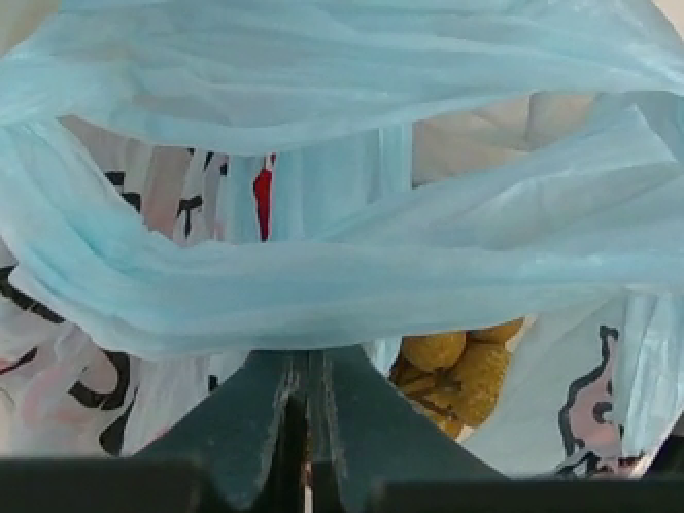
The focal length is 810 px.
1. Out of pixel [456, 194] and pixel [229, 419], which is closer in?
Pixel [229, 419]
2. Out of pixel [31, 91] and pixel [279, 431], which is closer in?
Pixel [279, 431]
3. Out of pixel [287, 384] and pixel [312, 128], which is closer in?
Pixel [287, 384]
4. depth from camera for pixel [33, 240]
13.0 cm
5. Measure how far pixel [312, 128] and pixel [279, 431] are from each other.
5.7 cm
6. Not the pixel distance, the real one: how far is pixel [287, 384] from pixel [33, 240]?
5.4 cm
